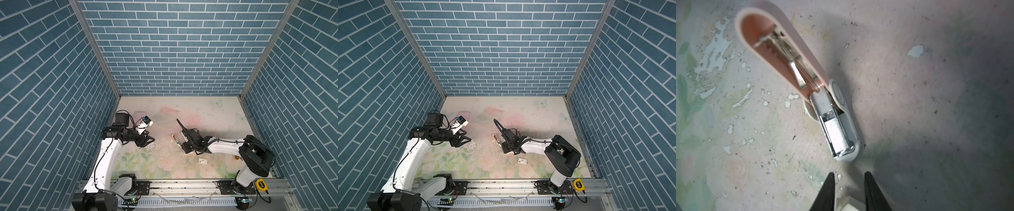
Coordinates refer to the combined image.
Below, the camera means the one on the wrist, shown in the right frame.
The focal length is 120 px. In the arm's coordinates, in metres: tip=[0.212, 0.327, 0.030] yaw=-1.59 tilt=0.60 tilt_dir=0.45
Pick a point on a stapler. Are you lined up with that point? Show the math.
Stapler: pixel (836, 128)
Spot straight below the gripper: (851, 170)
Error right in the image ≈ -0.007 m
Error up in the image ≈ 0.038 m
Image right, in the arm's axes = (cos(yaw), sin(yaw)) = (cos(-1.59), sin(-1.59)) = (-0.019, -1.000)
Image up, in the arm's axes = (-sin(yaw), cos(yaw)) = (1.000, -0.019)
Move = error right · image right + error up · image up = -0.007 · (-0.019, -1.000) + 0.038 · (1.000, -0.019) = (0.038, 0.006) m
New position = tip + move = (0.212, 0.327) + (0.038, 0.006) = (0.250, 0.333) m
Length of the move = √(0.038² + 0.006²) = 0.038 m
Lined up (within 0.02 m)? 0.038 ≥ 0.02, so no
